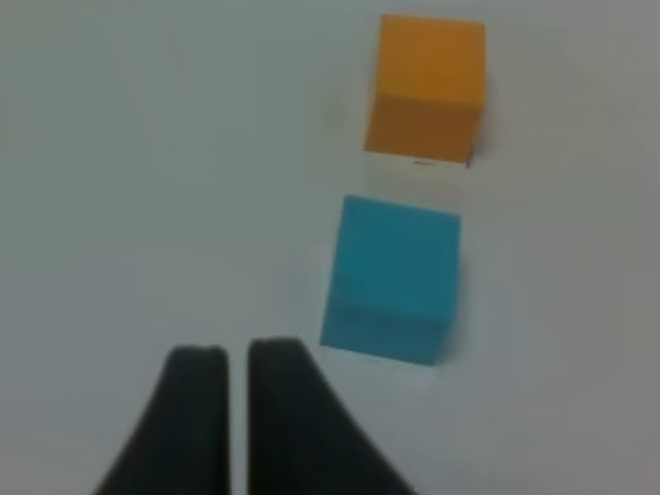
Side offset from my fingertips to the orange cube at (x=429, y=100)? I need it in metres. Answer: Something like 0.087 m to the right.
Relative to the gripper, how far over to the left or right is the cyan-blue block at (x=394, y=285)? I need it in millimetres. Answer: For the cyan-blue block at (x=394, y=285): 65 mm to the right.
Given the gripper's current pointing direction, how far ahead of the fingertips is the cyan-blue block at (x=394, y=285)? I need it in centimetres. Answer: 20.5 cm.
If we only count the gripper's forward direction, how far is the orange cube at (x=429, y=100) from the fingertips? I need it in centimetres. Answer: 26.8 cm forward.
